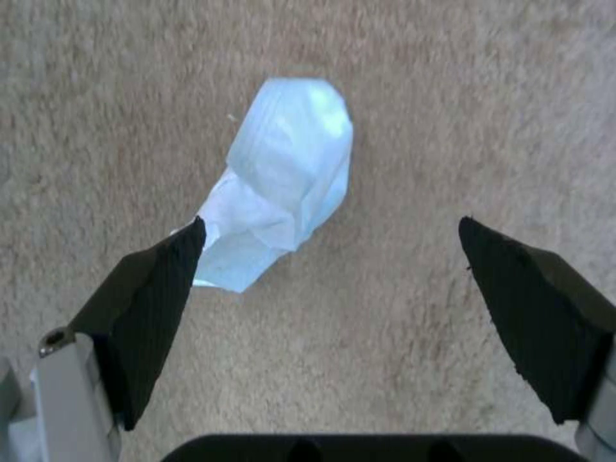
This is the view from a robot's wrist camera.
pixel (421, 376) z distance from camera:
0.196 m
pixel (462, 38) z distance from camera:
0.180 m
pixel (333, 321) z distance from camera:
0.189 m
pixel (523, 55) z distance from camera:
0.185 m
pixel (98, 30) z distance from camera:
0.167 m
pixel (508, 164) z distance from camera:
0.188 m
